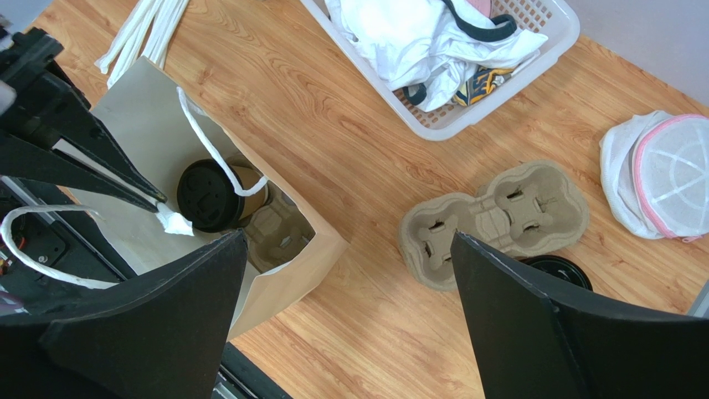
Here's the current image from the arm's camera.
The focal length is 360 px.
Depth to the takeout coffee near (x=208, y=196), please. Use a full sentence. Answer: The takeout coffee near (x=208, y=196) lies at roughly 42 centimeters from the camera.
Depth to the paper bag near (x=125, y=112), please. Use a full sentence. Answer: The paper bag near (x=125, y=112) lies at roughly 31 centimeters from the camera.
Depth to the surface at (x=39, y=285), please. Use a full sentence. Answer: The surface at (x=39, y=285) lies at roughly 53 centimeters from the camera.
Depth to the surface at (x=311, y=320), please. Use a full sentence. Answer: The surface at (x=311, y=320) lies at roughly 51 centimeters from the camera.
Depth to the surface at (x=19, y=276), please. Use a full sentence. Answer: The surface at (x=19, y=276) lies at roughly 53 centimeters from the camera.
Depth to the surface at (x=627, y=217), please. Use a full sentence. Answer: The surface at (x=627, y=217) lies at roughly 47 centimeters from the camera.
